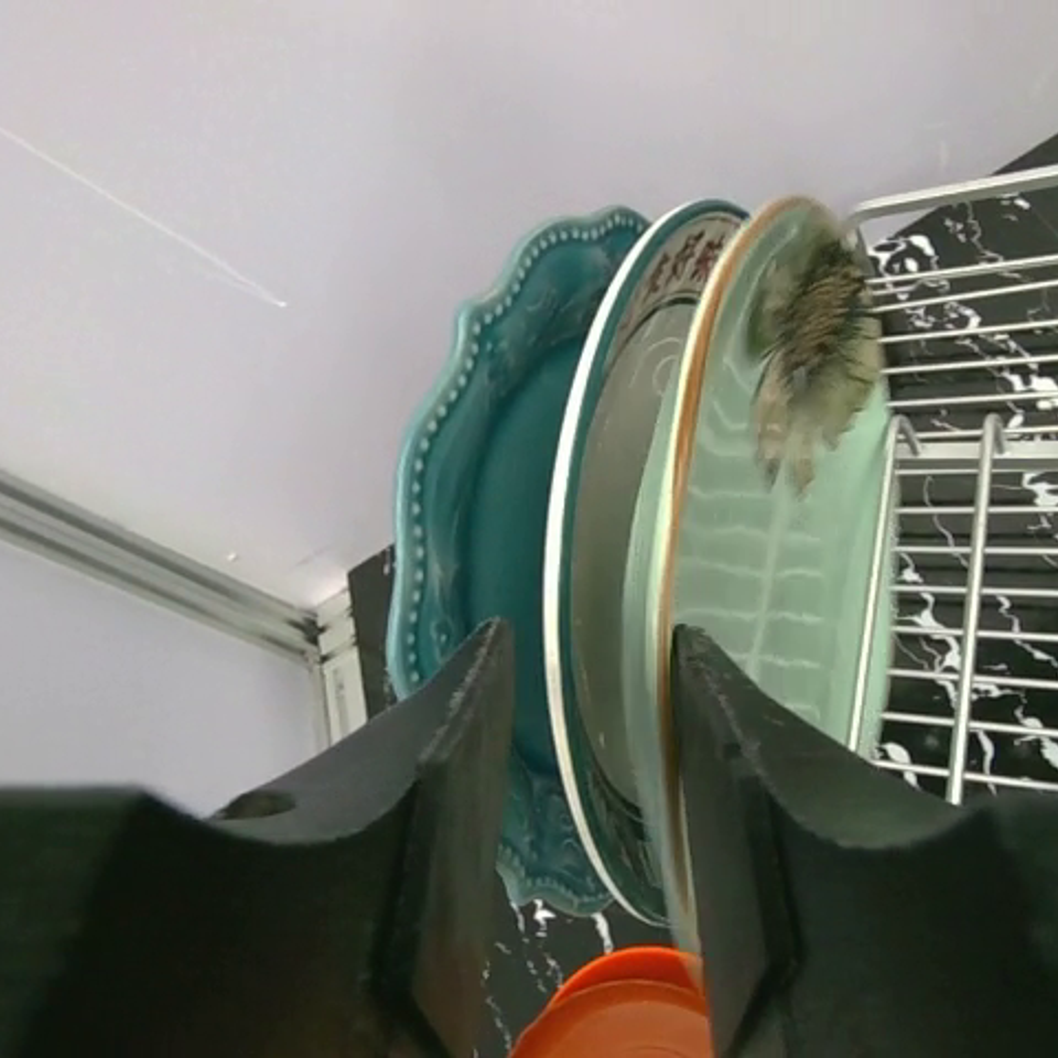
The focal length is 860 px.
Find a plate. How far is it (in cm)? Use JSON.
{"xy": [640, 329], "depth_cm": 18.7}
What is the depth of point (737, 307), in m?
0.215
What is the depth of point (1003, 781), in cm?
43.5
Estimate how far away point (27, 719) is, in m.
0.510
